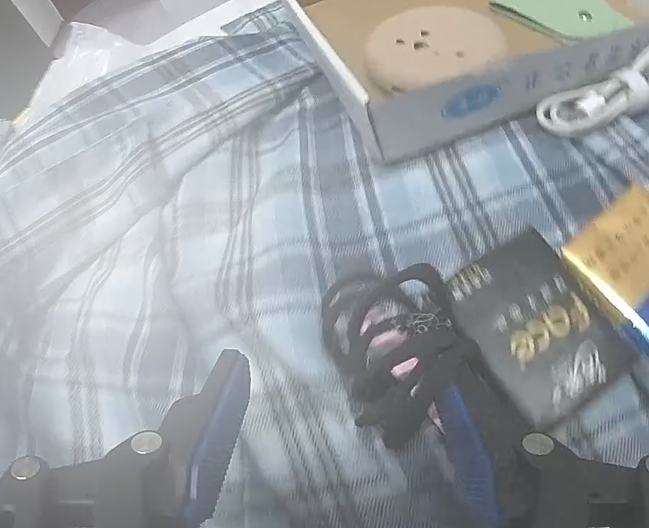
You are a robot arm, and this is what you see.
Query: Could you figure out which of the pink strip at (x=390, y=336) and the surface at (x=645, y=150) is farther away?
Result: the surface at (x=645, y=150)
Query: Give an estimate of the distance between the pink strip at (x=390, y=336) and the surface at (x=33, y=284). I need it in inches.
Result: approx. 6.9 in
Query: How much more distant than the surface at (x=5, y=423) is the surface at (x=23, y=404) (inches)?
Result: approx. 0.9 in
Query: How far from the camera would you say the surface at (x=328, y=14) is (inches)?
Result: approx. 10.6 in
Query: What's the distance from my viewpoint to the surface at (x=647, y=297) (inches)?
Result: approx. 4.5 in
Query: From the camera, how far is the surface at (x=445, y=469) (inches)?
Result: approx. 4.9 in
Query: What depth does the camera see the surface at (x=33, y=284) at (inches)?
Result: approx. 7.2 in
